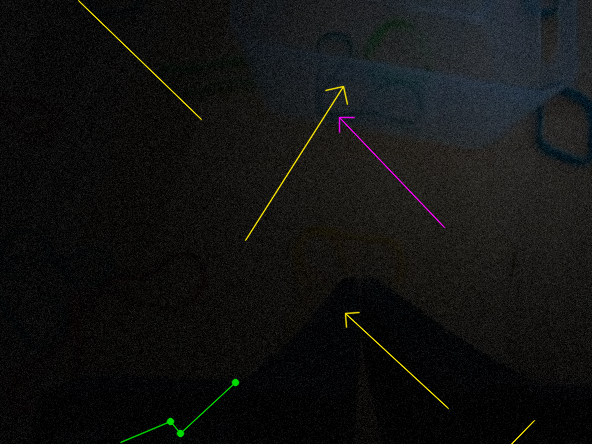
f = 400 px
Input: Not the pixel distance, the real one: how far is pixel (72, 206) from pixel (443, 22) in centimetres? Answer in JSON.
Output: {"value_cm": 31.4}
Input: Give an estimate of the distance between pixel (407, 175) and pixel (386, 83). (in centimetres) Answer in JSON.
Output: {"value_cm": 7.8}
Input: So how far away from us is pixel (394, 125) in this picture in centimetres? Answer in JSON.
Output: {"value_cm": 27.8}
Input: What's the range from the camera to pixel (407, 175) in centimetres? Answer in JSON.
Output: {"value_cm": 28.3}
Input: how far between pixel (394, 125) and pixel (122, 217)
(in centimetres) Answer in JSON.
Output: {"value_cm": 19.7}
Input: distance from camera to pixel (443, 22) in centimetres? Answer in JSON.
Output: {"value_cm": 31.9}
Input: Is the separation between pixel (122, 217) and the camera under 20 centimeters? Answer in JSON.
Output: {"value": false}
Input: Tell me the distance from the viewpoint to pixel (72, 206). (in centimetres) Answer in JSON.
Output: {"value_cm": 27.6}
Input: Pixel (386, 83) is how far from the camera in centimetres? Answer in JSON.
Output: {"value_cm": 22.6}
